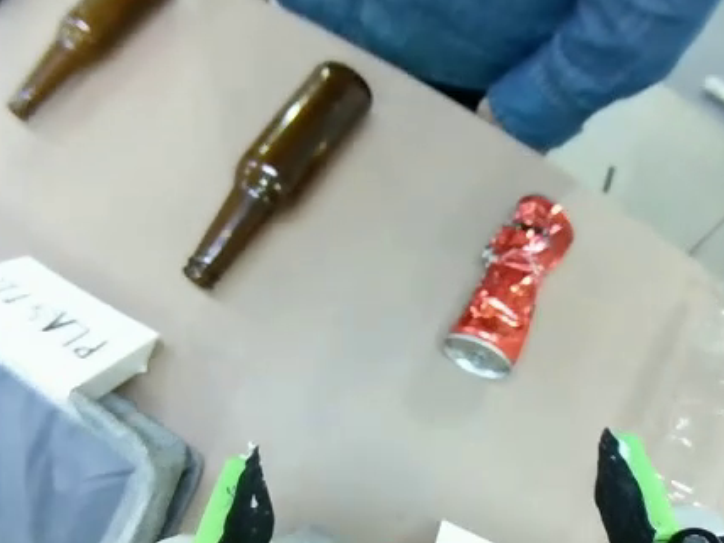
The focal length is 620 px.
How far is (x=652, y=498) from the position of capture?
106 mm

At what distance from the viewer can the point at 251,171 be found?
37.8cm

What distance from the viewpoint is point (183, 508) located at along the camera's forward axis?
13.01 inches

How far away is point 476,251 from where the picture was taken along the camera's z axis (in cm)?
38.5
